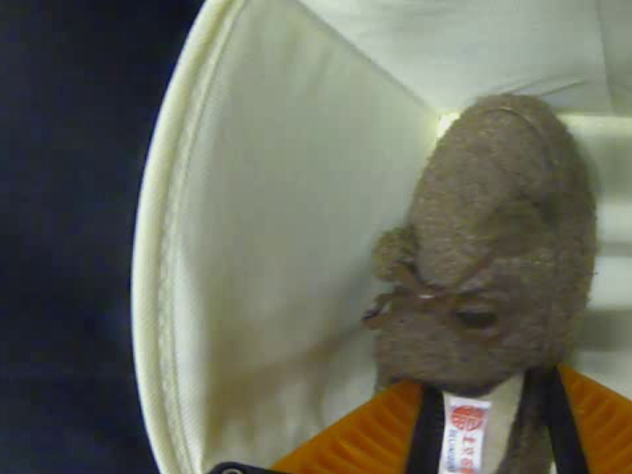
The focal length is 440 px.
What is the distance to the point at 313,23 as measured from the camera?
0.426ft

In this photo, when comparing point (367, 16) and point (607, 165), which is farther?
point (607, 165)

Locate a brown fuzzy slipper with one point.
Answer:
(488,249)

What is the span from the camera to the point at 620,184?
0.532ft

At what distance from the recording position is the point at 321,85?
0.141 meters

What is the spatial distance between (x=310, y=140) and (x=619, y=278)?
15.5cm

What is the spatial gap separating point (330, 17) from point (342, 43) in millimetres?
14

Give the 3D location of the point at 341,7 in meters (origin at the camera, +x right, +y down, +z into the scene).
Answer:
(0.002, -0.081, 0.121)

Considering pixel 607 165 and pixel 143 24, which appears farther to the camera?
pixel 143 24

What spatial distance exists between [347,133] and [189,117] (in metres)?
0.064

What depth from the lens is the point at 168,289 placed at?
0.387ft

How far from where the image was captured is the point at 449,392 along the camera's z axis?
0.421ft

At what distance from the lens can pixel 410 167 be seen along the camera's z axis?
18.8 cm

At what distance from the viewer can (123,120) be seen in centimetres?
55.6

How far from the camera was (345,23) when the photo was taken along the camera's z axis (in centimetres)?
13.0

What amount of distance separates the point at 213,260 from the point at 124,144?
20.62 inches

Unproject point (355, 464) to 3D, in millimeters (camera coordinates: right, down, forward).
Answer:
(4, 60, 90)

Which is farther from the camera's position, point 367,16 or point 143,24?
point 143,24
